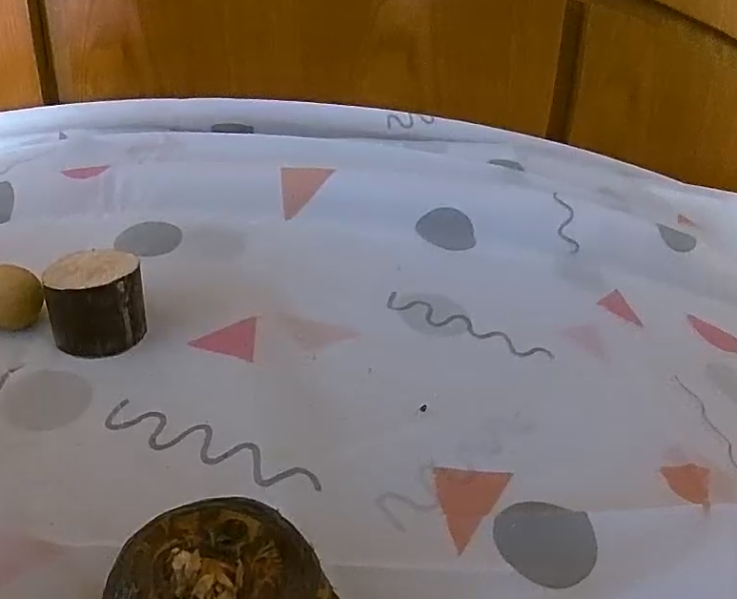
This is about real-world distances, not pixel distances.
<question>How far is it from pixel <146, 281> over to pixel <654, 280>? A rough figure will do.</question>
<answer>26 centimeters</answer>
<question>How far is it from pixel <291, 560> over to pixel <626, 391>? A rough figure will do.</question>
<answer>16 centimeters</answer>
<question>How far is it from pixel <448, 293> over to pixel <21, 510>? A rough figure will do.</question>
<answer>18 centimeters</answer>
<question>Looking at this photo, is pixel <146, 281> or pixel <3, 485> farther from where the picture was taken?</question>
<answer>pixel <146, 281></answer>
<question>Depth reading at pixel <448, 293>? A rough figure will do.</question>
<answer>25 centimeters</answer>
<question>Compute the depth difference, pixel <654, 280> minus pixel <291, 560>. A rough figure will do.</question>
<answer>19 centimeters</answer>
